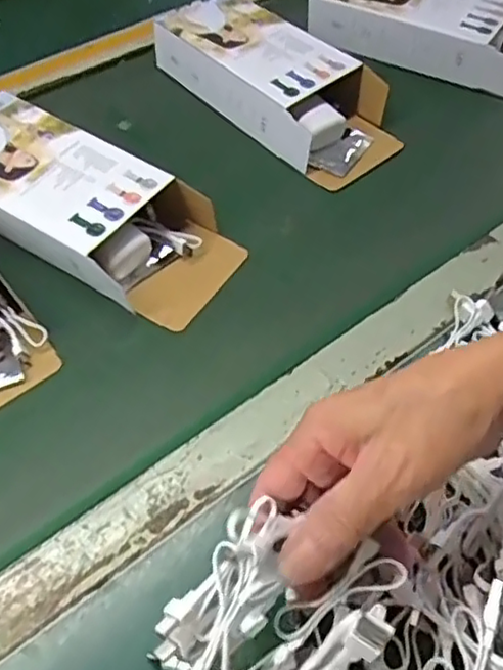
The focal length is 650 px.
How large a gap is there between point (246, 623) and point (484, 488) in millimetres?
160

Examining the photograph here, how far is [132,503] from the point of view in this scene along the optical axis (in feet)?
1.273

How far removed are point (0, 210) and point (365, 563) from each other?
0.346m

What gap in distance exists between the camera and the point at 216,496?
1.274ft

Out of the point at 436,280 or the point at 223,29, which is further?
the point at 223,29

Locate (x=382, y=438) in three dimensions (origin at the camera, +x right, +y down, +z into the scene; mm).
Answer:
(54, 42, 268)

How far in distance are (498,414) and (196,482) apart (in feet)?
0.627

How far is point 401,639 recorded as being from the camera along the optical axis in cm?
33.7

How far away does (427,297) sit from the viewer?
0.467 m

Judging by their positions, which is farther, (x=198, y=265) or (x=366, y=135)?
(x=366, y=135)

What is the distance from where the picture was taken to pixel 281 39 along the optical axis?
57.7 cm

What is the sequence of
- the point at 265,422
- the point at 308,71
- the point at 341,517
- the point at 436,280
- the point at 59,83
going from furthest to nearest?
the point at 59,83, the point at 308,71, the point at 436,280, the point at 265,422, the point at 341,517

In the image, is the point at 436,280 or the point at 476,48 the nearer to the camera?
the point at 436,280

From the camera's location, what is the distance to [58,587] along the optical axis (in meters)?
0.363

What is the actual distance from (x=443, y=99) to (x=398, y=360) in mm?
336

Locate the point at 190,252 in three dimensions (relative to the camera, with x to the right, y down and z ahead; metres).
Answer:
(-0.047, -0.064, 0.492)

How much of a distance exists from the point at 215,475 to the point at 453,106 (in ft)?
1.498

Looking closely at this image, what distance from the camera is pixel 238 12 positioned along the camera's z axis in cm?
60.7

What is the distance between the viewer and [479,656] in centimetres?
30.6

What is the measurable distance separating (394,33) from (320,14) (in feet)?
0.269

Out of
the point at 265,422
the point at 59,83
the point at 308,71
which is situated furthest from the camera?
the point at 59,83

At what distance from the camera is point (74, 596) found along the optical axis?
1.181 ft

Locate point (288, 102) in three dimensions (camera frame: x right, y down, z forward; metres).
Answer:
(0.031, -0.195, 0.530)
